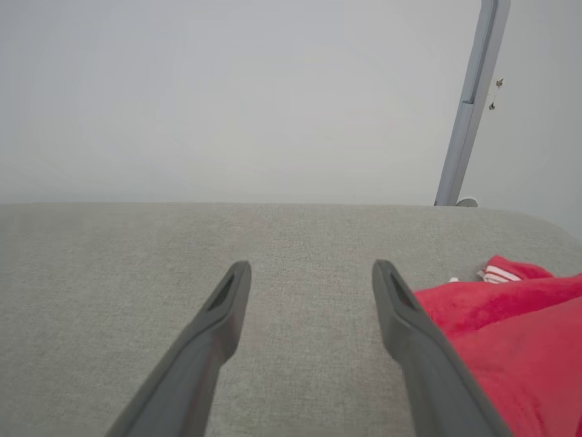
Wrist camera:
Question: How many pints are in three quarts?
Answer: There are six pints in three quarts.

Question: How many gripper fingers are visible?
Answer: There are two gripper fingers visible.

Question: what's the real distance the post at x=471, y=103 to the spot at x=554, y=340
Answer: 515 millimeters.

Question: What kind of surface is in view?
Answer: A plain grey, fabric-like surface

Question: The spot at x=405, y=305 — depth?
Answer: 84 millimeters.

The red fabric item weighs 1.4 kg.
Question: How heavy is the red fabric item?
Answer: The red fabric item weighs 1.4 kg.

Question: What's the depth of the post at x=471, y=103 in this frame?
Answer: 537 millimeters.

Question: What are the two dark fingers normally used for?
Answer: They are used for gripping and picking up objects.

Question: The spot at x=405, y=305 from the spot at x=556, y=133, distance?
Answer: 695 millimeters.

